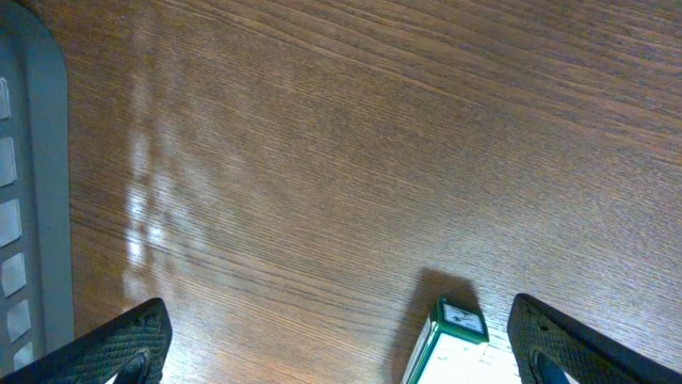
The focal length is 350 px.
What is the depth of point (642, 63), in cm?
16.4
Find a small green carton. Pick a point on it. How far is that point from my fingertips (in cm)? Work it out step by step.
Where the fingertips would meet: at (338, 315), depth: about 9.5 cm
Small green carton: at (453, 339), depth: about 20.0 cm
Forward = object depth - fingertip depth = 20.0 - 9.5 = 10.5 cm
Right of the fingertips: about 6.6 cm
Down from the fingertips: about 5.2 cm
Straight-line distance = sqrt(forward^2 + right^2 + down^2) = sqrt(10.5^2 + 6.6^2 + 5.2^2) = 13.4 cm
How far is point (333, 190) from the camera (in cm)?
21.1
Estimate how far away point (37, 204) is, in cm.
21.5
